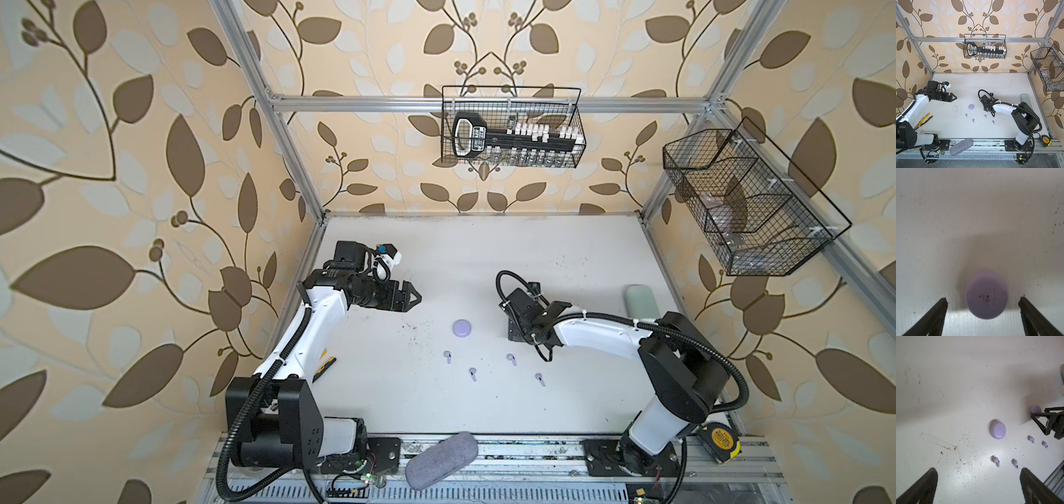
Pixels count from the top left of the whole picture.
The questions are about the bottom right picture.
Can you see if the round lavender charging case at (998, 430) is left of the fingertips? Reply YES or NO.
NO
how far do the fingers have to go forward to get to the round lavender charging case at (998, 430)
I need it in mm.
168 millimetres
